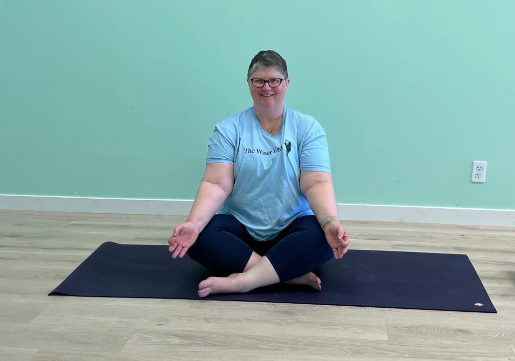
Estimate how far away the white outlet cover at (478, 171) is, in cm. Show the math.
Edge pixels: (480, 161), (477, 182)
Physical span ≈ 11.3 cm
Span in pixels = √((480 − 477)² + (182 − 161)²) = 21 px
Focal length ≈ 510 px
Distance = focal length × physical span ÷ span in pixels = 510 × 11.3 ÷ 21 = 274.4 cm
